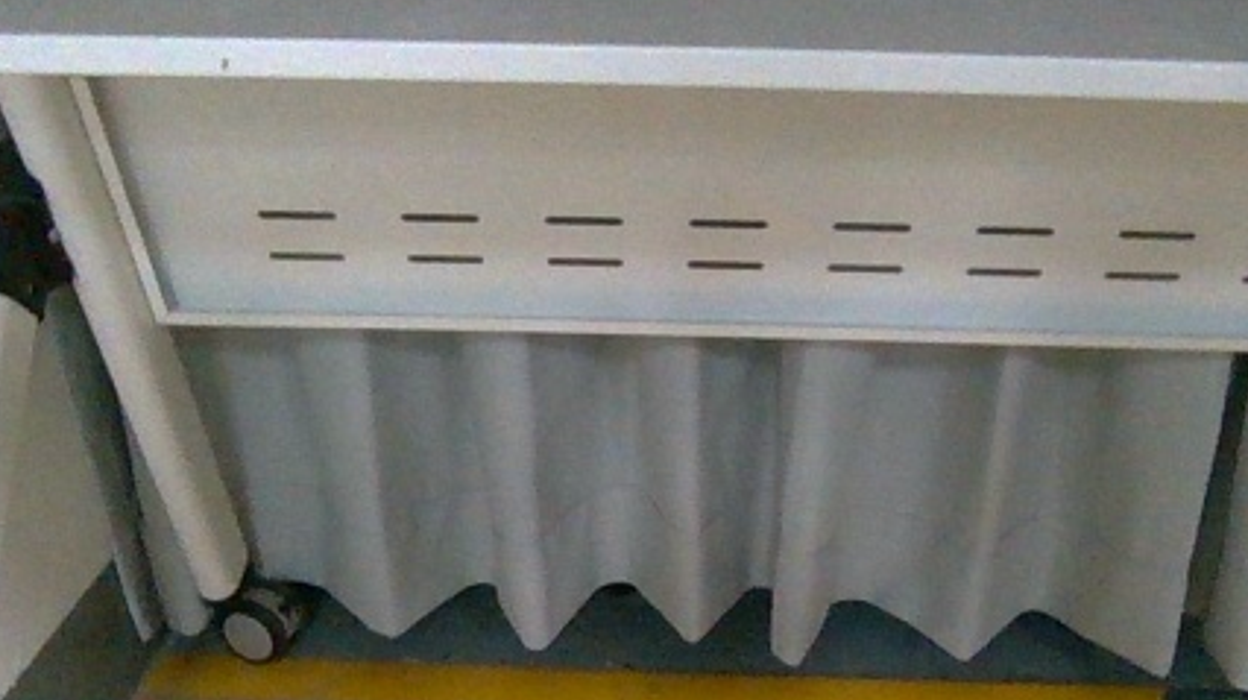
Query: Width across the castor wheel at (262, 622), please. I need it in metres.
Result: Around 0.067 m, I'd say.
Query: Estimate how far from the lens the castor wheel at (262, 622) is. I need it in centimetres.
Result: Close to 92.8 cm.
